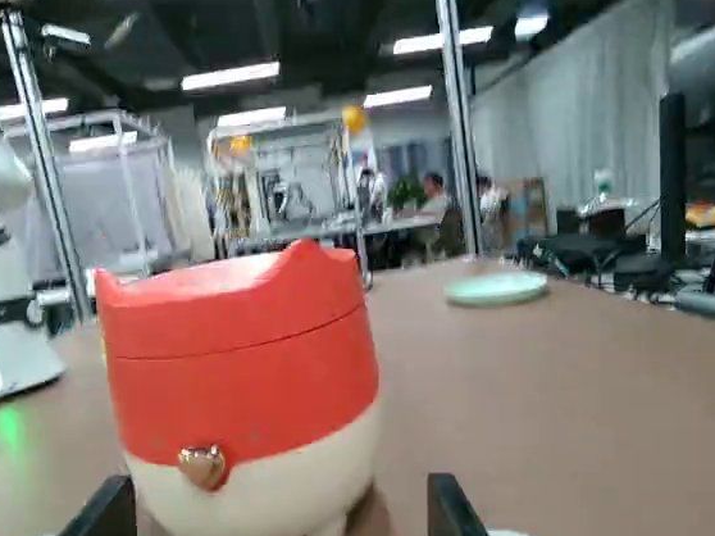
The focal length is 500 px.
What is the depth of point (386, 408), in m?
0.512
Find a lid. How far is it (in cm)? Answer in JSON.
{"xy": [253, 300], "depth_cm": 24.9}
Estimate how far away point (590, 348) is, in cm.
58.6
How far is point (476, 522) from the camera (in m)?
0.110
